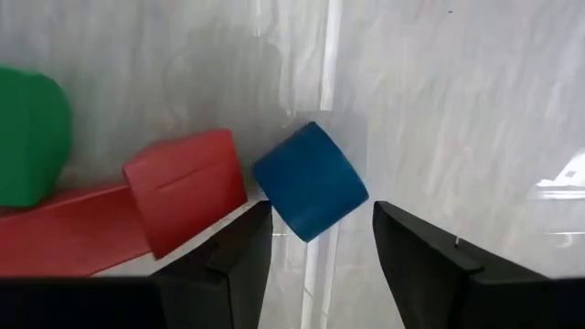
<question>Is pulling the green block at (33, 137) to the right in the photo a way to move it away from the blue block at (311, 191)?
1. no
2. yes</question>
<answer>1</answer>
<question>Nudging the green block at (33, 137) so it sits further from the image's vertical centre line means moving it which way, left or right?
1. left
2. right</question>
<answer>1</answer>
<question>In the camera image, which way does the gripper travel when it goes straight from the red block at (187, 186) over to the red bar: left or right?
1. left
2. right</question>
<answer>1</answer>
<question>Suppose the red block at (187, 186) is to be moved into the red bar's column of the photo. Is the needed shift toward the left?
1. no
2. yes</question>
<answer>2</answer>
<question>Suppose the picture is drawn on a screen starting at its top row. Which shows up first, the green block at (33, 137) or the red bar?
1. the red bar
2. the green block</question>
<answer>2</answer>
